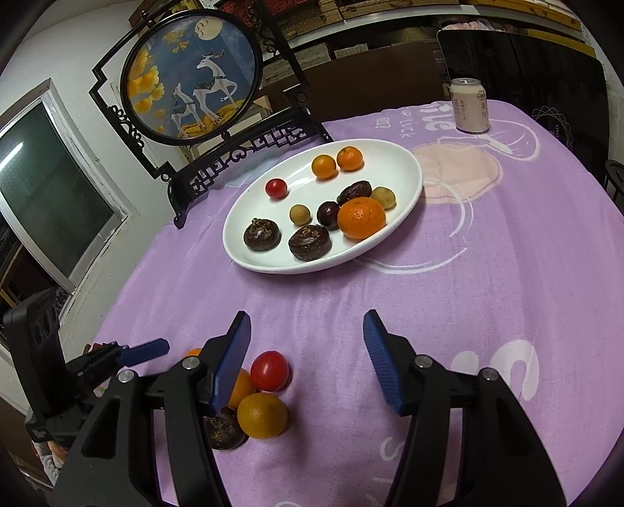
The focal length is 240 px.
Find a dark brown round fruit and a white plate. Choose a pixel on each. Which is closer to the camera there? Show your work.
Dark brown round fruit: at (311, 241), depth ~ 23.2 cm
White plate: at (390, 166), depth ~ 29.1 cm
Compare the depths: 23.2 < 29.1
Closer to the camera: dark brown round fruit
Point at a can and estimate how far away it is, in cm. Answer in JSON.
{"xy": [468, 97], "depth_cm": 25.3}
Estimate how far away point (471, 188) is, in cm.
22.2
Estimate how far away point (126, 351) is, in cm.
17.1
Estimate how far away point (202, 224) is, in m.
0.430
